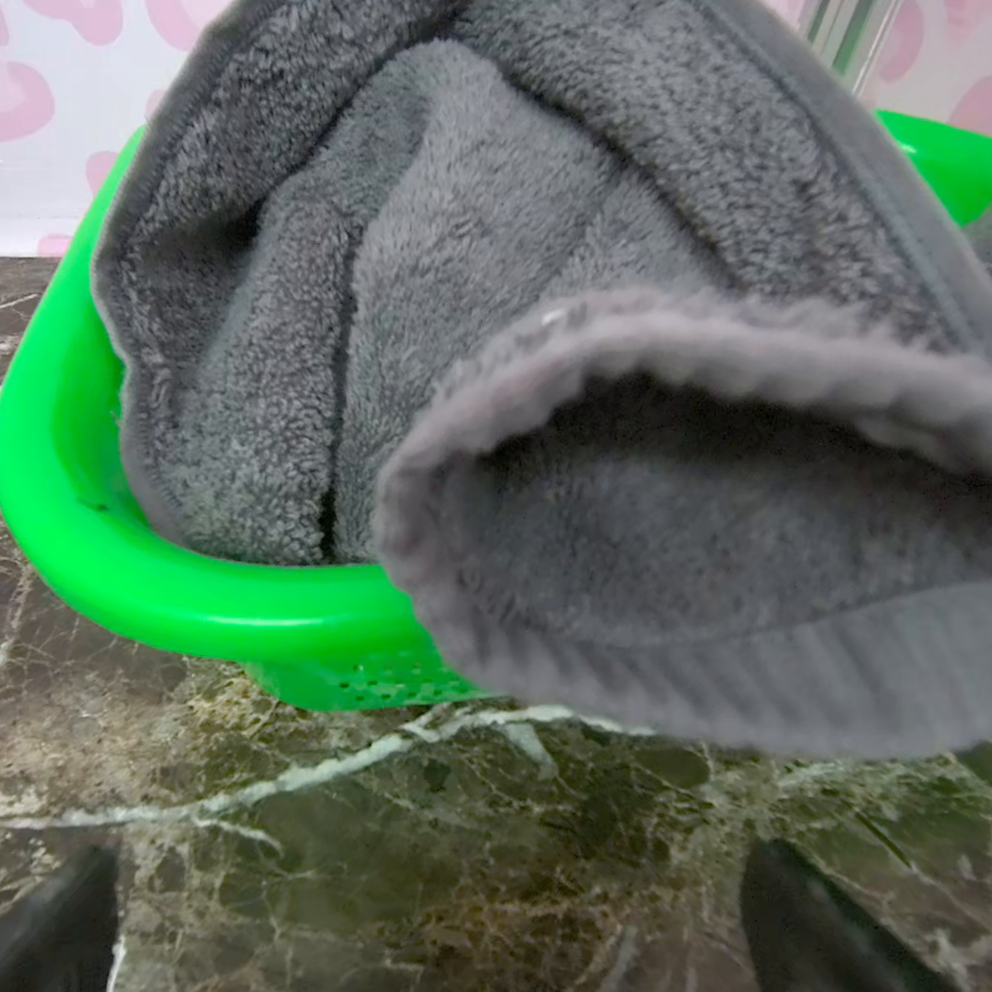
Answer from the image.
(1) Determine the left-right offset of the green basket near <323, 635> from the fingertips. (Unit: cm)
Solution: 1.6 cm to the left to line up with the green basket near <323, 635>.
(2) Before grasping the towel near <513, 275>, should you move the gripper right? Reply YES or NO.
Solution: YES
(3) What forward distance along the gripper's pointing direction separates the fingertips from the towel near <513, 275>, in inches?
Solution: 3.1 in in the pointing direction.
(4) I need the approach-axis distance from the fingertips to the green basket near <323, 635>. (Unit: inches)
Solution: The green basket near <323, 635>: 0.9 in.
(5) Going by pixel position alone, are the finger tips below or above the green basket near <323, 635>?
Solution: In the picture, the finger tips are below the green basket near <323, 635>.
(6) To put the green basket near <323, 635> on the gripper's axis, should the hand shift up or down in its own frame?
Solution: In the gripper frame, pointing straight at the green basket near <323, 635> requires the gripper to move up.
